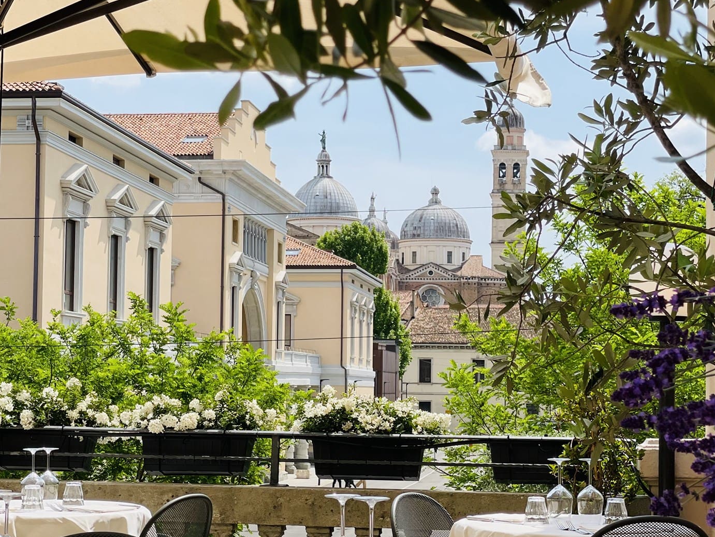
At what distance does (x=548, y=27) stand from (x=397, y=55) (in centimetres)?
146

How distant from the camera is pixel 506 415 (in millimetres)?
14643

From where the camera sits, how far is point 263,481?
9.08m

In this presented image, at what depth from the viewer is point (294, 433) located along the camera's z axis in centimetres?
731

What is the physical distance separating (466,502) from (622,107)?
4.32 metres

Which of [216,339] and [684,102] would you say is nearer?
[684,102]

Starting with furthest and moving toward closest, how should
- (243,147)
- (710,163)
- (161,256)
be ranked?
1. (243,147)
2. (161,256)
3. (710,163)

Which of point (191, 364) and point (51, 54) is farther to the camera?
point (191, 364)

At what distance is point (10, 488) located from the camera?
285 inches

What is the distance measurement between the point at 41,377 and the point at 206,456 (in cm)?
612

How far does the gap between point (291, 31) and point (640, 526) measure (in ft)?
15.5

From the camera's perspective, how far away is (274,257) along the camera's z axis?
4051 centimetres

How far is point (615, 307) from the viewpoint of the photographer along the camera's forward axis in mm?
1450

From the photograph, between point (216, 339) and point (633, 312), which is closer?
point (633, 312)

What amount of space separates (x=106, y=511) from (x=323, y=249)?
211 ft

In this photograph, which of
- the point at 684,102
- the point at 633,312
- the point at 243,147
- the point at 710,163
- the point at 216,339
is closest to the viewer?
the point at 684,102

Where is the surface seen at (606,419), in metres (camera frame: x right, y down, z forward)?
(0.63, 0.38, 2.78)

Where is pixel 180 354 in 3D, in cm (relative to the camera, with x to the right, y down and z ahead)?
(-230, 112, 1395)

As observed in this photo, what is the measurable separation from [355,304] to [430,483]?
744 inches

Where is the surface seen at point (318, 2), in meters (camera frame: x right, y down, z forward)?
(-0.02, -0.15, 0.60)

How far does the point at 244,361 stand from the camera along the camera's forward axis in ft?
45.0

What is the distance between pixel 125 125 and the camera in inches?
1396

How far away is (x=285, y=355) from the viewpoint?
43.4m
